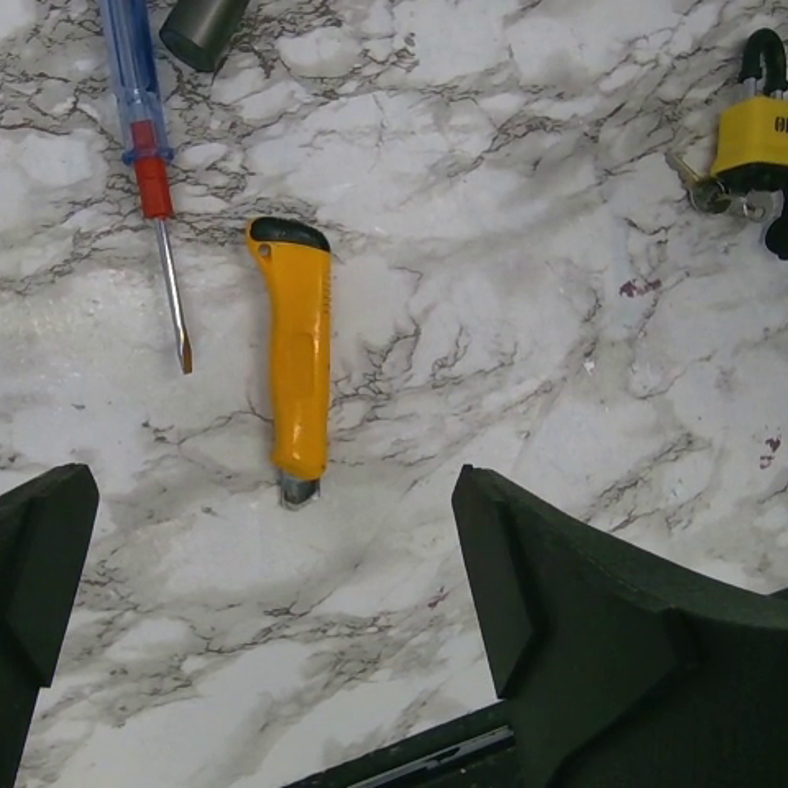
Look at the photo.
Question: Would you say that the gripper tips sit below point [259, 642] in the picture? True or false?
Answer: false

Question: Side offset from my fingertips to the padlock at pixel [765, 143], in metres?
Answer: 0.238 metres right

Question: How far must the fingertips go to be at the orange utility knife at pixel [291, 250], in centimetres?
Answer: 17.2 centimetres

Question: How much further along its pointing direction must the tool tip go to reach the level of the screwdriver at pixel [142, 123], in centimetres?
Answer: 19.6 centimetres

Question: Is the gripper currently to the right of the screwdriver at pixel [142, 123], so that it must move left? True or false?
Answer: true

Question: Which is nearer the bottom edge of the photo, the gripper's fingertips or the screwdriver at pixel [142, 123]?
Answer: the gripper's fingertips

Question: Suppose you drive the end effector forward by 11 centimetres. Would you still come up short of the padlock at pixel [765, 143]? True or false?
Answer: true

